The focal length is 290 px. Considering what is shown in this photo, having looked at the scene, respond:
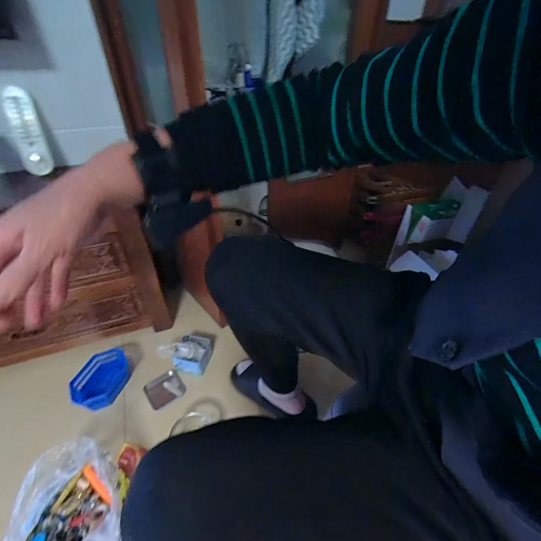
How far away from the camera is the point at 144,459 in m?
0.30

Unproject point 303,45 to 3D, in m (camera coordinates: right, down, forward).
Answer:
(0.077, -0.531, 0.689)

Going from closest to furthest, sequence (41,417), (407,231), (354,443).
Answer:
(354,443)
(41,417)
(407,231)

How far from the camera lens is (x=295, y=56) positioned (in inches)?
27.36

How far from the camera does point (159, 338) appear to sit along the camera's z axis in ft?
3.29

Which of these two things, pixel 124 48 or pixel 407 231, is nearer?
pixel 124 48

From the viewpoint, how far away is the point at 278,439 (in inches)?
13.36

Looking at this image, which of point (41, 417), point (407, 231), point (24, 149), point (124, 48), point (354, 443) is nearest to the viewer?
point (354, 443)

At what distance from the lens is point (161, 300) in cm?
94.1

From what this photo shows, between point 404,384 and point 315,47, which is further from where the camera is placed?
point 315,47

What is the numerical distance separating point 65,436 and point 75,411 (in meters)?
0.06

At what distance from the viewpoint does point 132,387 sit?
2.710 ft

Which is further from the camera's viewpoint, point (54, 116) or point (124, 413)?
point (54, 116)

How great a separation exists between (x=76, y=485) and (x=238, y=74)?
1.13m

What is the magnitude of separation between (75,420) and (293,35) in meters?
1.07

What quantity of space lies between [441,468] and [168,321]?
0.88m

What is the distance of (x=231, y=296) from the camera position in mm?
458

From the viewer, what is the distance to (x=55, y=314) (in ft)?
2.63

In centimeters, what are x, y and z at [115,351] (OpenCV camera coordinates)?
(-45.2, 23.6, 85.4)

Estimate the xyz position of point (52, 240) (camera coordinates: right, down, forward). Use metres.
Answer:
(-0.172, -0.023, 0.231)

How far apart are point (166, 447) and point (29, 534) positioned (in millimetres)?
519

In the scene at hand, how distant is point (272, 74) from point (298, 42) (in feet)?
0.29

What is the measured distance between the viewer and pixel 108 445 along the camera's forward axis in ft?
2.35
